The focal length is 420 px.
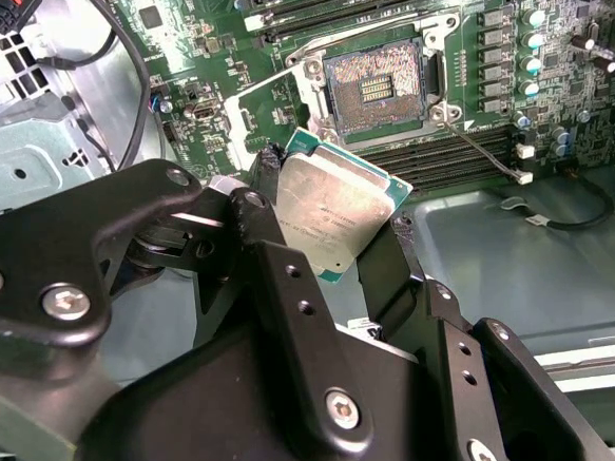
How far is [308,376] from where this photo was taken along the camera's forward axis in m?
0.066

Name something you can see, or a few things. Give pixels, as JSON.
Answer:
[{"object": "thin wire lever", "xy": [479, 151]}]

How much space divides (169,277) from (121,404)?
0.876 feet

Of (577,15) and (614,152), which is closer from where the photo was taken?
(577,15)

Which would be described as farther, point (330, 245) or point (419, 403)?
point (330, 245)

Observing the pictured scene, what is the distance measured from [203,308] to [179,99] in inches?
7.75

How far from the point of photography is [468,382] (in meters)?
0.089

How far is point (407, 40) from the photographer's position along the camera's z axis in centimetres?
24.5

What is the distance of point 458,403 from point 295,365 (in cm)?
3.3

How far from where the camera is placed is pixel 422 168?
0.295 metres

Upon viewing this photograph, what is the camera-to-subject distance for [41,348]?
0.057 m

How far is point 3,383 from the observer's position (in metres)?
0.056

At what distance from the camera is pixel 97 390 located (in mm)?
62

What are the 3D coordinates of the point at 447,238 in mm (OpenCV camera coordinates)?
(94, 6, 281)

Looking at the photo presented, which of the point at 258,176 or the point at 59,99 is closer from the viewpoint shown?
the point at 258,176

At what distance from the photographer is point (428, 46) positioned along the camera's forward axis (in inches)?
9.72

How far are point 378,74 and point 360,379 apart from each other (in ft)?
0.713

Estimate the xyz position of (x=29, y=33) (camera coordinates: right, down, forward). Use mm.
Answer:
(-173, -122, 252)
